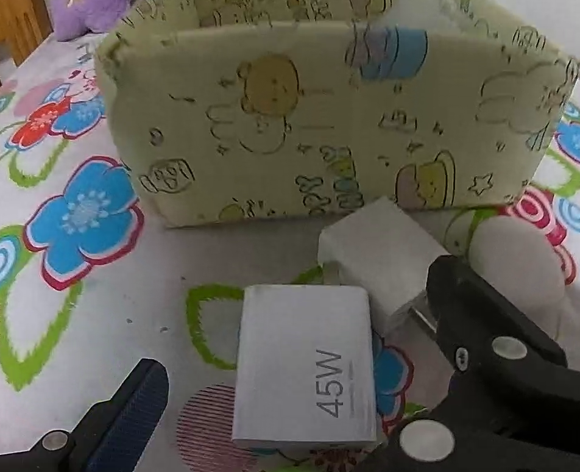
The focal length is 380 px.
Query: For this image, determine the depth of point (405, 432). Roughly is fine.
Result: 4 centimetres.
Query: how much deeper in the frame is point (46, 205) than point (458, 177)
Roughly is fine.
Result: 4 centimetres.
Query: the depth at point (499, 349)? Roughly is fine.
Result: 6 centimetres.
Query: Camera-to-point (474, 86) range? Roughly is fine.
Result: 12 centimetres.
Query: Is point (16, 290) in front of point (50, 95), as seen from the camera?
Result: Yes.
